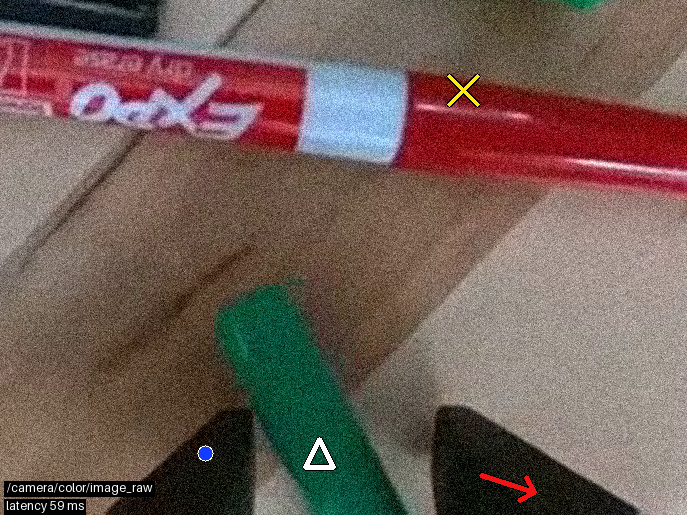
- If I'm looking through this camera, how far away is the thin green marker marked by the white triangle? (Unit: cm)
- 10.5 cm
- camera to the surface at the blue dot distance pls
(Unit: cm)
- 8.9 cm
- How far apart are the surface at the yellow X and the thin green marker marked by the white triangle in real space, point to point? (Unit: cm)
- 4.7 cm
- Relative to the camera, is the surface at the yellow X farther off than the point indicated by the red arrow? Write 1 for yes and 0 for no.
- 1
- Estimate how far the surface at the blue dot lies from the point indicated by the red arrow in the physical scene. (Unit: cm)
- 3.4 cm
